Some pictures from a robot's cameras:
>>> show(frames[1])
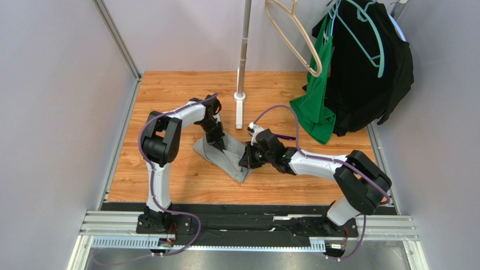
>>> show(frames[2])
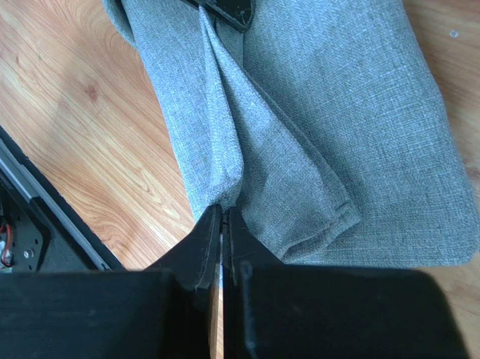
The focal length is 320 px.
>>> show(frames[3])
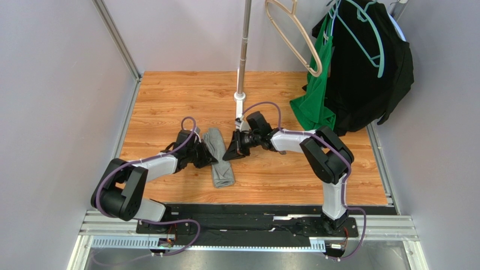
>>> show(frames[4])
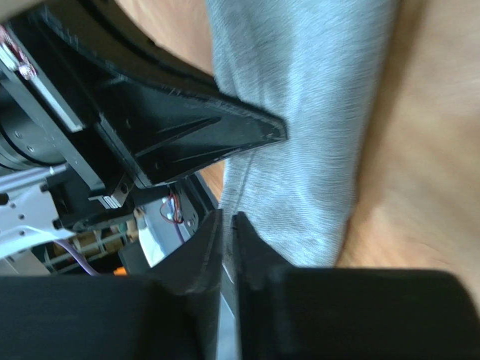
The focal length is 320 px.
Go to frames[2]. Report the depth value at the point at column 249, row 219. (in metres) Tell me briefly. Somewhere near 0.165 metres.
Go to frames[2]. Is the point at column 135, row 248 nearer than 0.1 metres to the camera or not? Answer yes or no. No.
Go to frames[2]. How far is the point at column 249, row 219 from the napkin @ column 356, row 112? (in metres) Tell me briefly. About 0.072 metres, straight-line.
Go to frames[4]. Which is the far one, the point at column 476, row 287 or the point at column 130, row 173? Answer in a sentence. It would be the point at column 130, row 173.
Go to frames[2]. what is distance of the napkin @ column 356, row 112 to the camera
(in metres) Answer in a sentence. It's roughly 0.150 metres from the lens.
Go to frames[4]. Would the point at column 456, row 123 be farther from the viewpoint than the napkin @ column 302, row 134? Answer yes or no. No.
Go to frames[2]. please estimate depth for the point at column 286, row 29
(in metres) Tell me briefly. Roughly 0.167 metres from the viewpoint.
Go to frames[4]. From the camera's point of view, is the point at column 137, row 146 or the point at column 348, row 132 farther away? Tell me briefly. The point at column 137, row 146.
